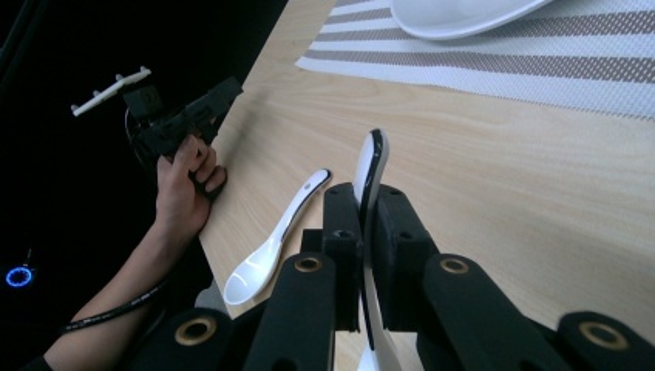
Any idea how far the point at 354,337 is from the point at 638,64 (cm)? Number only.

19

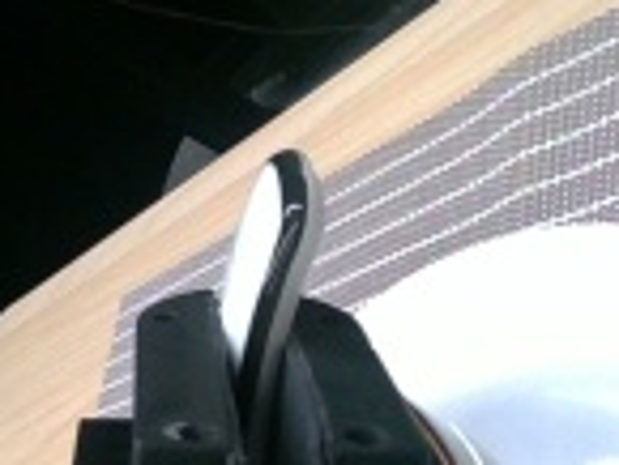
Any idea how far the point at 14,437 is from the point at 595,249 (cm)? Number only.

35

